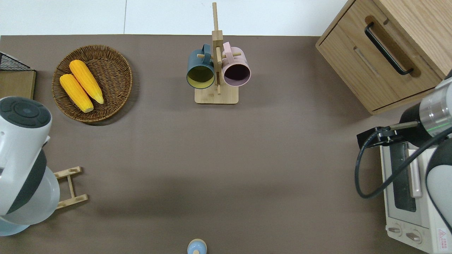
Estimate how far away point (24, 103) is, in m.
0.39
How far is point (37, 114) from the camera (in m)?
0.39
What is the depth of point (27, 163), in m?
0.37
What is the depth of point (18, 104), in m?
0.38
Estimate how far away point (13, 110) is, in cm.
37.0
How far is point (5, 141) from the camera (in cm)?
35.5
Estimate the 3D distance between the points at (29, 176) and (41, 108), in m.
0.11
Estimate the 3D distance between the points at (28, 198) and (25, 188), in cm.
2.3
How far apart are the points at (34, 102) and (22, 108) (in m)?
0.03
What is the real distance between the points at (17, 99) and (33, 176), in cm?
12.6
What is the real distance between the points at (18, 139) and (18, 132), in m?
0.01
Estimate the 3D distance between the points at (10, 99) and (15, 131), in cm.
5.8
